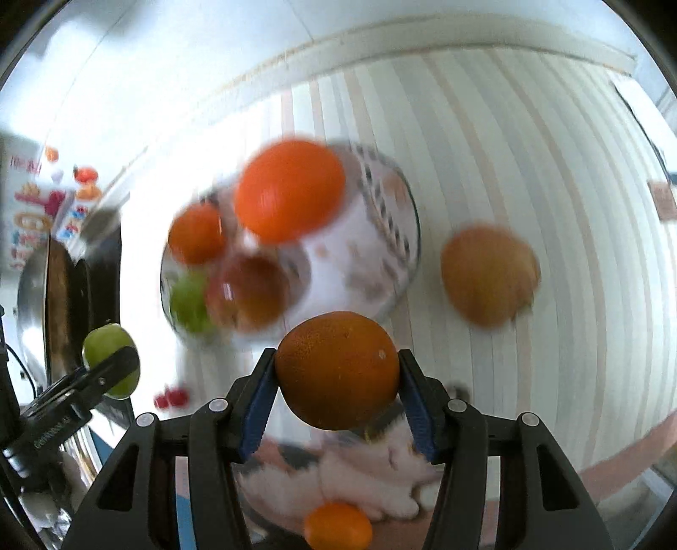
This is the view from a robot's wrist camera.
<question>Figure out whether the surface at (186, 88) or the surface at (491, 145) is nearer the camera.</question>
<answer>surface at (491, 145)</answer>
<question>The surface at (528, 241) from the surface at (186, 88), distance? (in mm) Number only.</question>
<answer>414</answer>
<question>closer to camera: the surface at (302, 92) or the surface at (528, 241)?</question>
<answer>surface at (528, 241)</answer>
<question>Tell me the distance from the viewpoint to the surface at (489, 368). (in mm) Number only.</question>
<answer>170</answer>
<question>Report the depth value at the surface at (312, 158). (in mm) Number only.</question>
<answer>162</answer>
